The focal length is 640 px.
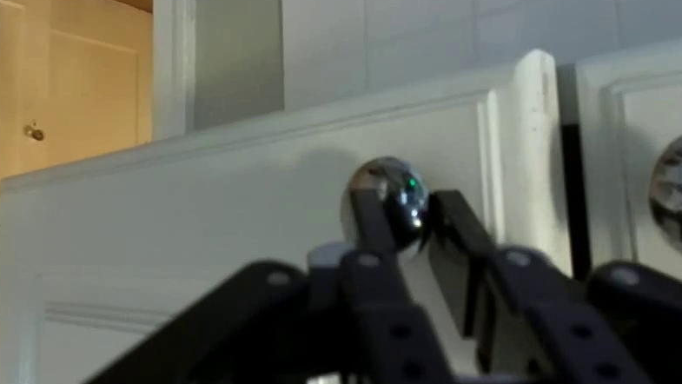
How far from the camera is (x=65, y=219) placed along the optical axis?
34.4 centimetres

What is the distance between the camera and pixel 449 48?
0.541m

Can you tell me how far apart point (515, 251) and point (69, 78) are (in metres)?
3.223

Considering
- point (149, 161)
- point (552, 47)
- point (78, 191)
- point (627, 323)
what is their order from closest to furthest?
point (627, 323) < point (149, 161) < point (78, 191) < point (552, 47)

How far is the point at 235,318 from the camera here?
108 millimetres

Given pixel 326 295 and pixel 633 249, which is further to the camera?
pixel 633 249

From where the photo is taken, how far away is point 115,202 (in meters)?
0.308

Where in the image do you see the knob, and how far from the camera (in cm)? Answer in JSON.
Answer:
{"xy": [394, 179], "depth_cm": 17.8}

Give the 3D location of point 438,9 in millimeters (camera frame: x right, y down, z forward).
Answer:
(83, -157, 550)

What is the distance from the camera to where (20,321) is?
0.371 meters

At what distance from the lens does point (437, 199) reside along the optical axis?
6.64 inches

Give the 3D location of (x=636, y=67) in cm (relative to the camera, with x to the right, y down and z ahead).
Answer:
(7.6, -3.2, 16.9)

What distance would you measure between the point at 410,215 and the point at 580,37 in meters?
0.356

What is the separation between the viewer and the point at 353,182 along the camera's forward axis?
0.587 feet

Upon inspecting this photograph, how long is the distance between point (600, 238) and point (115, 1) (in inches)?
136.31

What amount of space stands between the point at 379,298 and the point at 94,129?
3.250 metres

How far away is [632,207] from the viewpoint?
0.162 m

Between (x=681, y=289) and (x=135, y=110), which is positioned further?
(x=135, y=110)
